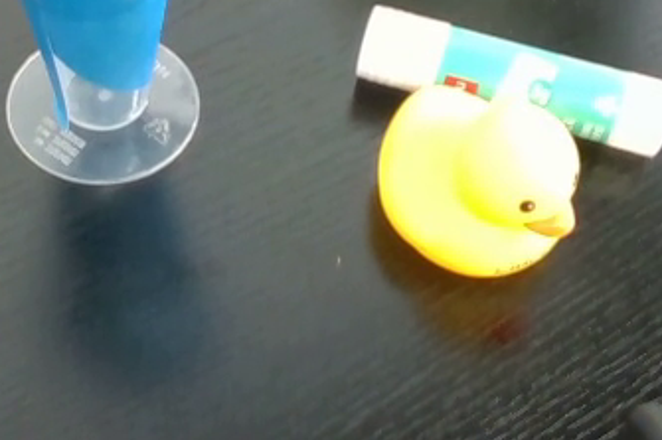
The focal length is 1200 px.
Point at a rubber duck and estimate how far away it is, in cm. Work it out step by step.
Location: (477, 174)
Endpoints: (379, 170), (569, 197)
Apparent span = sqrt((569 - 379)^2 + (197 - 170)^2) = 192 px
True span: about 5.0 cm
Depth = focal length * true span / apparent span = 1200 * 5.0 / 192 = 31.2 cm
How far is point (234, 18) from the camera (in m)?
0.358
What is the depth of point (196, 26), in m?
0.356
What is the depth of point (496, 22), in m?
0.363
